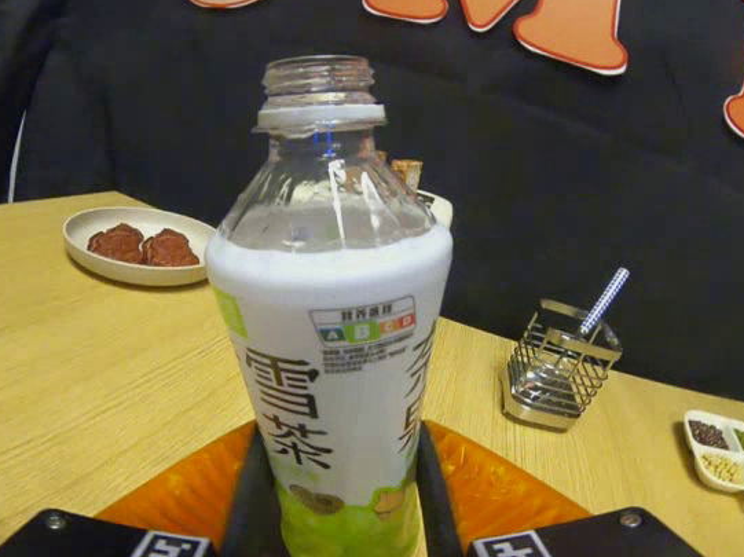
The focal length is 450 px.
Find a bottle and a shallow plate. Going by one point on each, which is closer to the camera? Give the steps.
Bottle: at (332, 245), depth ≈ 8.1 cm
Shallow plate: at (136, 272), depth ≈ 37.1 cm
Compare the depths: 8.1 < 37.1
Closer: bottle
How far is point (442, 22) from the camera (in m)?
0.453
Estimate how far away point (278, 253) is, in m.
0.081
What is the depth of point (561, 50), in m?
0.405
